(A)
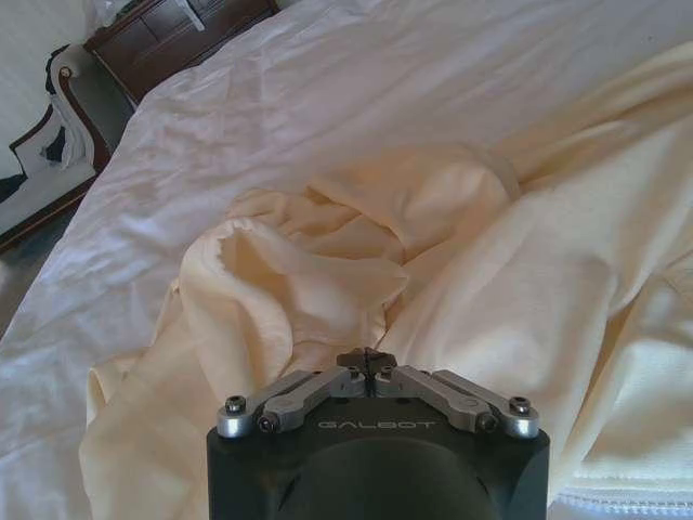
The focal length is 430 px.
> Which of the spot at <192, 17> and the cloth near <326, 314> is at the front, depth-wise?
cloth near <326, 314>
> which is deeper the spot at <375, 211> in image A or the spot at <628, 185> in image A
spot at <375, 211> in image A
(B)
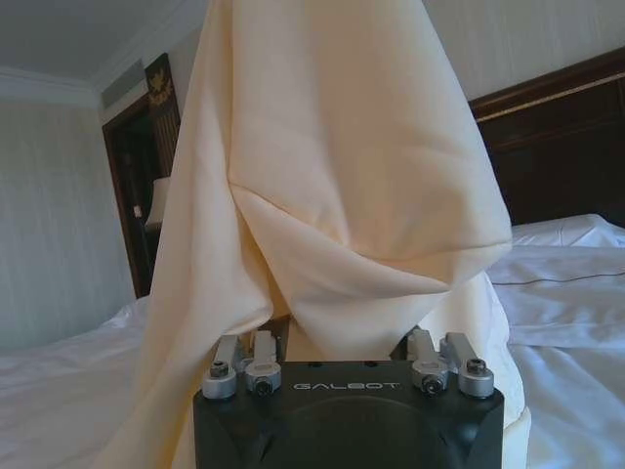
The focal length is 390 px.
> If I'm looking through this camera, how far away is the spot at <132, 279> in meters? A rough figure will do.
3.54
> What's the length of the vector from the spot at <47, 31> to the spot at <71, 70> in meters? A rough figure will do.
0.59
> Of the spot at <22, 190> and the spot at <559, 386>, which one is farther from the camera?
spot at <22, 190>
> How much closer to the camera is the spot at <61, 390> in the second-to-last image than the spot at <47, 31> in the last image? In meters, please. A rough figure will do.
2.20
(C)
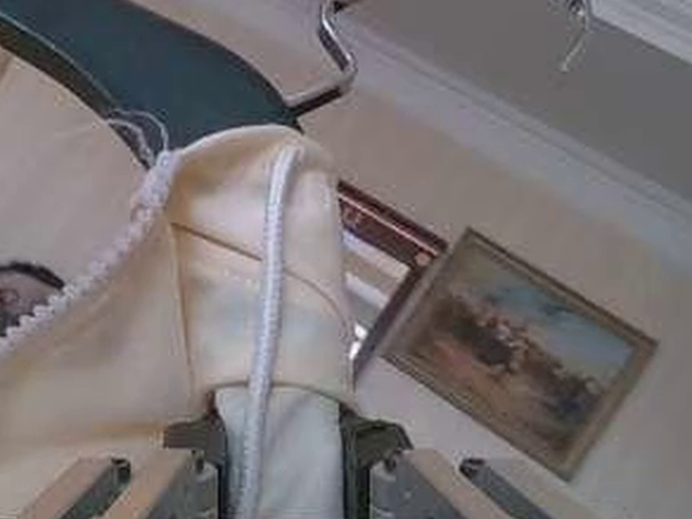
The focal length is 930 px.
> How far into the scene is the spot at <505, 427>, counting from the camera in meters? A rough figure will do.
3.55
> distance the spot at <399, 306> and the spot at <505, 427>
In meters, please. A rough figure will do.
0.59
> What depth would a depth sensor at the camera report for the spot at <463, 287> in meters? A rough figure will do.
3.68
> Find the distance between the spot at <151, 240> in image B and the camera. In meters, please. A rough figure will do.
3.56
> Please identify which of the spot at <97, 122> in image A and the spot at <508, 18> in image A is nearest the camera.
spot at <508, 18> in image A
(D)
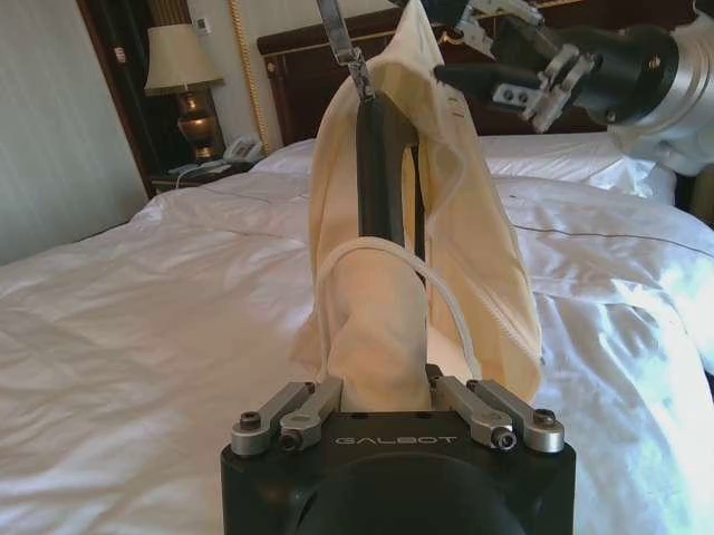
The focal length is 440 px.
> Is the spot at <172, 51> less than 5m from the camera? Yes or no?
yes
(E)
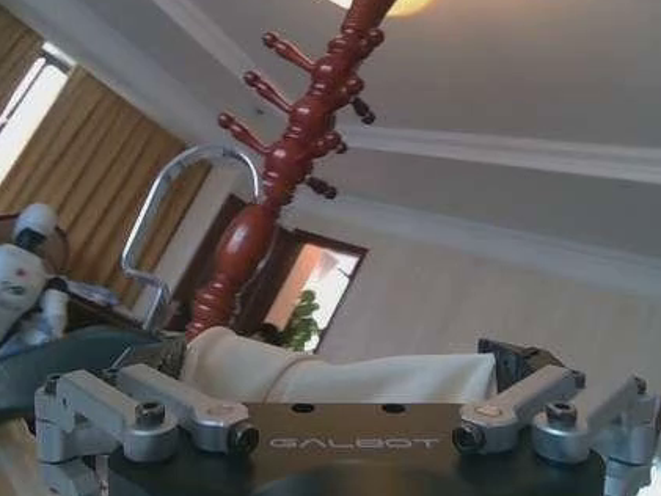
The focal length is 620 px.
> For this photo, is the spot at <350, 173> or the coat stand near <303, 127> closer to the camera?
coat stand near <303, 127>
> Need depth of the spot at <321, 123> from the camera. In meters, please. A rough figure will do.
1.08
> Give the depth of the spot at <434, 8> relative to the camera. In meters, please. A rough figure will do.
2.62
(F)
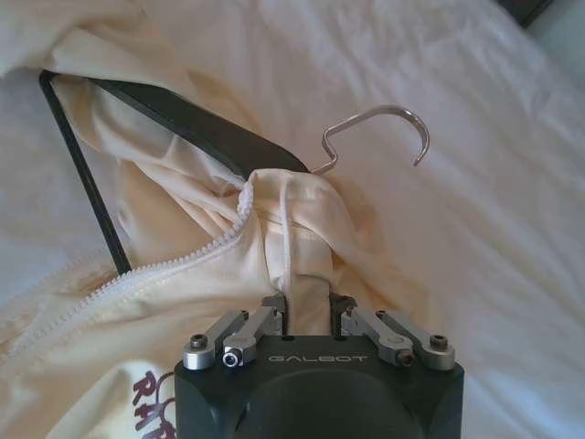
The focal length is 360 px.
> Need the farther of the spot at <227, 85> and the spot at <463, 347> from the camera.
spot at <227, 85>
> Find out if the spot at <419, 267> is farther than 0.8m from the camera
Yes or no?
no
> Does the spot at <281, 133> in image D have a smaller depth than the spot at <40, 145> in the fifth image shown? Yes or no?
yes
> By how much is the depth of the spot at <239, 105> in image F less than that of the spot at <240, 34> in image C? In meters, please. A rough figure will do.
3.54
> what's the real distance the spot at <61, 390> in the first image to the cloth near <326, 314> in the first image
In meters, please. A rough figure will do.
0.37
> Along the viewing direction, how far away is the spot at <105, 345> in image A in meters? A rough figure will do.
0.48
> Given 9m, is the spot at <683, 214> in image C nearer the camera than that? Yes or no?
yes
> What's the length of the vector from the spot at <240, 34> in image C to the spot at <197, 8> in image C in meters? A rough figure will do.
0.27
